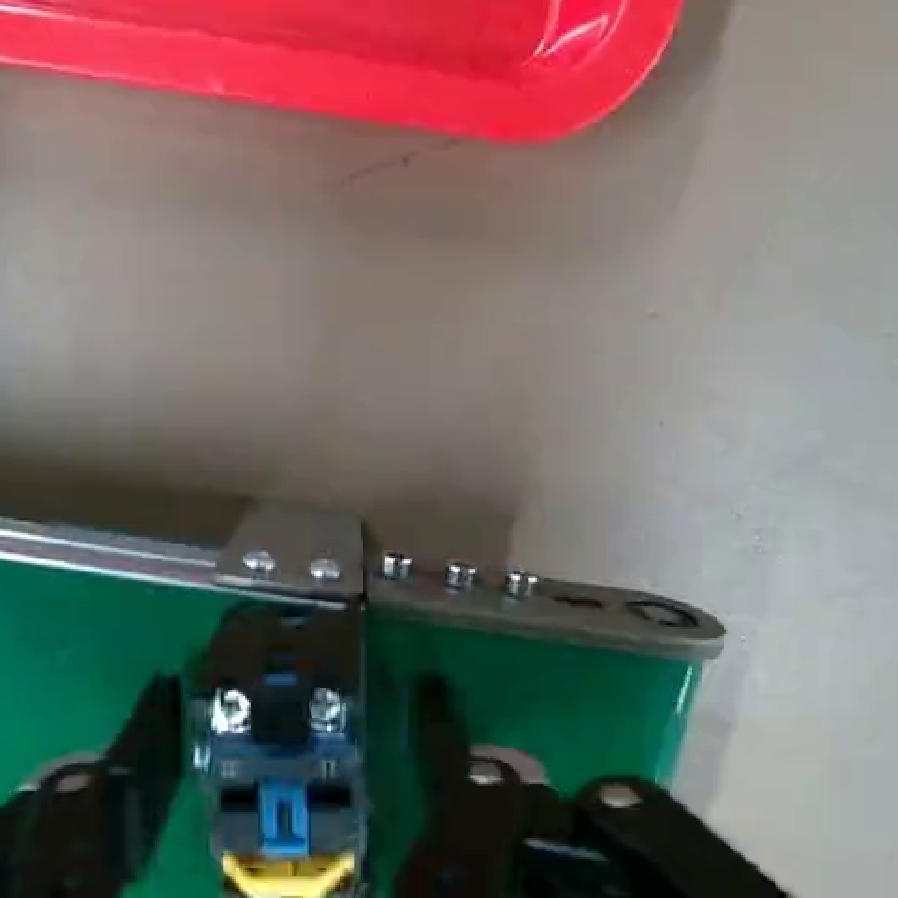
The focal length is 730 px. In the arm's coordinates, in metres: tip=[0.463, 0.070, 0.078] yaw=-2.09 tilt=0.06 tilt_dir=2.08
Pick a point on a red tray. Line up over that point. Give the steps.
Red tray: pixel (541, 73)
Where the gripper would land: (303, 706)
Offset right in the picture: about 0.058 m
Offset up in the picture: about 0.143 m
Picture right, in the arm's axes = (cos(yaw), sin(yaw)) = (cos(-2.09), sin(-2.09)) = (-0.496, -0.868)
Picture up, in the arm's axes = (-sin(yaw), cos(yaw)) = (0.868, -0.496)
Move = offset right * picture right + offset up * picture up = 0.058 * (-0.496, -0.868) + 0.143 * (0.868, -0.496) = (0.095, -0.121) m
Target = tip + move = (0.463, 0.070) + (0.095, -0.121) = (0.558, -0.051) m
Distance to move = sqrt(0.095^2 + (-0.121)^2) = 0.154 m
Lined up before moving (within 0.02 m)? 0.154 >= 0.02, so no
